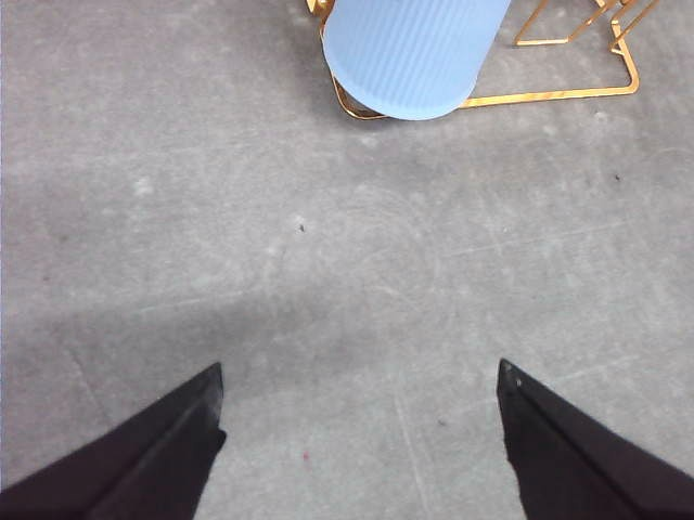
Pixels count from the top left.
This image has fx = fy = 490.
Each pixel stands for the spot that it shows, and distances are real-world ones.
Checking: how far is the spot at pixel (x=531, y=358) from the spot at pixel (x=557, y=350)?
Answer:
1.8 centimeters
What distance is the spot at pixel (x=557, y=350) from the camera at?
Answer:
28.0 centimeters
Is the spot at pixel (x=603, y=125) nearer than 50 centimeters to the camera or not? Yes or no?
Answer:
yes
